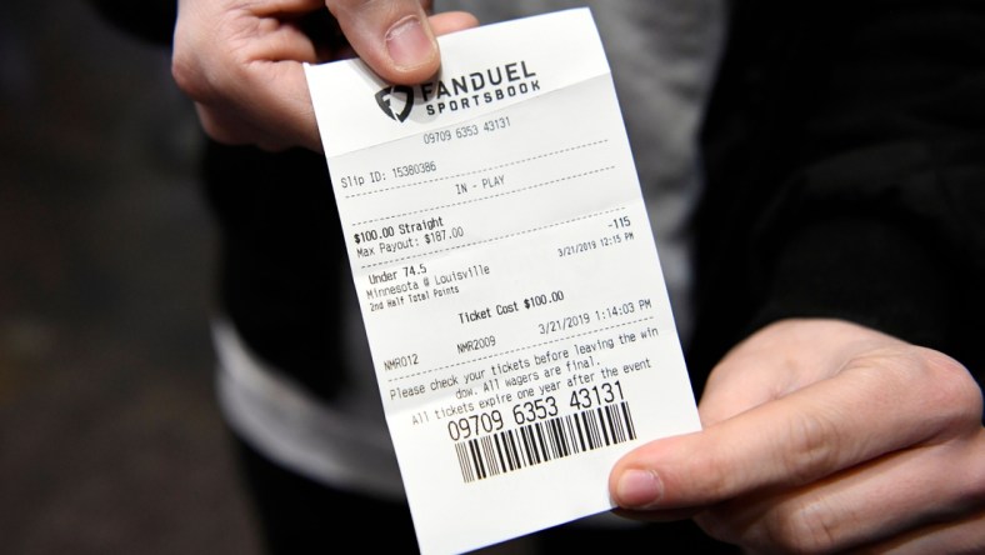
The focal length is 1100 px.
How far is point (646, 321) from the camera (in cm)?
29.8
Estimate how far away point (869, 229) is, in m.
0.366
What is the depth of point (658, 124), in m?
0.388
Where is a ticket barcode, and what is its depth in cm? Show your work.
Location: (545, 441)
Edge pixels: (459, 464), (631, 419)
Span in the image = √((631 − 459)² + (464 − 419)²) = 178 px
Physical span ≈ 4.8 cm
Depth = focal length × physical span ÷ span in the image = 1100 × 4.8 ÷ 178 = 29.7 cm
